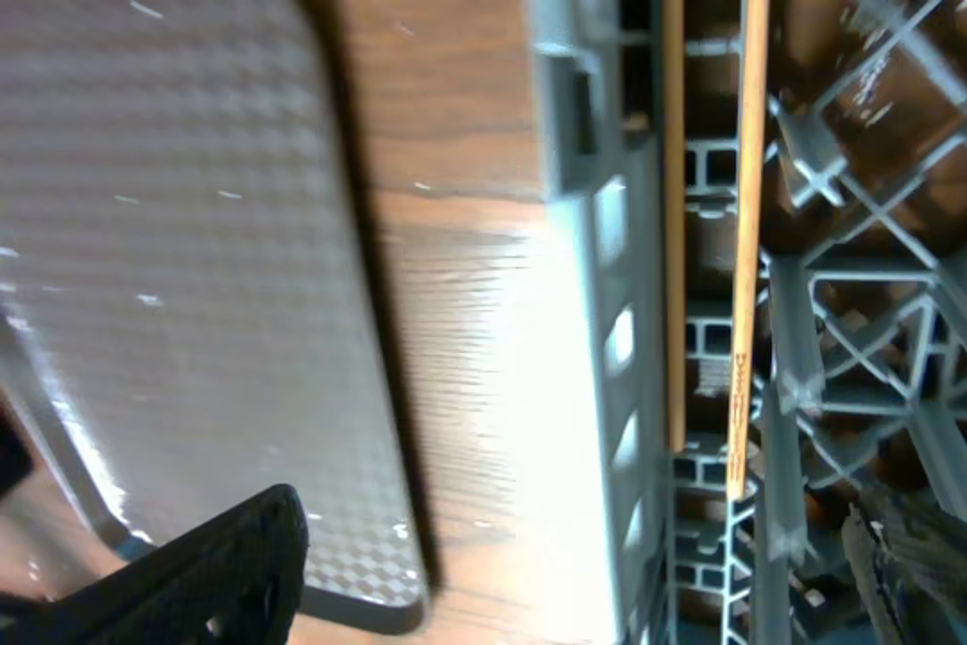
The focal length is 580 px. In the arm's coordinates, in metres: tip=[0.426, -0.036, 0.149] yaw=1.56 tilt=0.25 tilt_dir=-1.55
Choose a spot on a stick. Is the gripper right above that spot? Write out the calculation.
Stick: pixel (754, 74)
Going straight down, the gripper lands at: (656, 282)
Error right in the image ≈ 0.023 m
Error up in the image ≈ 0.064 m
Image right, in the arm's axes = (cos(yaw), sin(yaw)) = (cos(1.56), sin(1.56)) = (0.011, 1.000)
Image up, in the arm's axes = (-sin(yaw), cos(yaw)) = (-1.000, 0.011)
Move = error right · image right + error up · image up = 0.023 · (0.011, 1.000) + 0.064 · (-1.000, 0.011) = (-0.064, 0.024) m
Goal = tip + move = (0.426, -0.036) + (-0.064, 0.024) = (0.362, -0.012) m
Length of the move = √((-0.064)² + 0.024²) = 0.068 m
Lined up (within 0.02 m)? 0.068 ≥ 0.02, so no
